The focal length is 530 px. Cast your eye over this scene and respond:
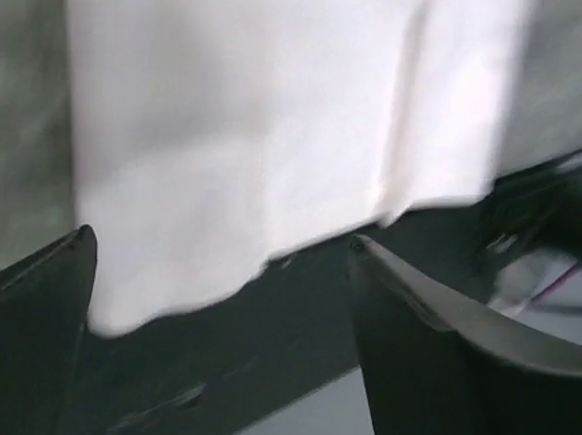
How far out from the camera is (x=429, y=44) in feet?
1.028

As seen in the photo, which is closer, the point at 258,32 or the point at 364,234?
the point at 258,32

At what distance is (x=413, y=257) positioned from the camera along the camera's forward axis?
0.398 meters

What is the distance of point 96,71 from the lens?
191mm

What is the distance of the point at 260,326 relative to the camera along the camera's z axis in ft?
1.047

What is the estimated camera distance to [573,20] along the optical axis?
42.0 centimetres

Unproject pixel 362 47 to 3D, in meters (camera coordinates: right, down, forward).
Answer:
(0.038, -0.092, 0.283)

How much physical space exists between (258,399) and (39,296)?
0.260 metres

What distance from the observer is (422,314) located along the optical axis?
0.093m

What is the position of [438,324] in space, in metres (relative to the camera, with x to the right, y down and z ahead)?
(0.024, 0.017, 0.089)

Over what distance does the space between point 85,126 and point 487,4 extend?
0.863 ft

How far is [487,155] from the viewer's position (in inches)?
15.96

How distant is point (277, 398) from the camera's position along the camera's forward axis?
1.170 feet

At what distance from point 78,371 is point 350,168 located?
18.4 centimetres

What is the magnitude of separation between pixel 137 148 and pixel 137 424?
157mm

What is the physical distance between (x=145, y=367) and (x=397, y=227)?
192 mm

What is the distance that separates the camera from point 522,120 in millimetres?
428

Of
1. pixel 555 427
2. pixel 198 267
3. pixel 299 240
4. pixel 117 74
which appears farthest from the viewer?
pixel 299 240

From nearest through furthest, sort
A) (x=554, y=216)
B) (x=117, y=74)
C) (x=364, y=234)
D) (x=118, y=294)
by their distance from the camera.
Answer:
(x=117, y=74), (x=118, y=294), (x=364, y=234), (x=554, y=216)

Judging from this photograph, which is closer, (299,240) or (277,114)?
(277,114)

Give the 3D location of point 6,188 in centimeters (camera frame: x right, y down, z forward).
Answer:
(-11.1, -1.1, 19.5)

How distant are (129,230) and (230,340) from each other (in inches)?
4.25

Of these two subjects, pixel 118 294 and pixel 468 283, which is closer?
pixel 118 294
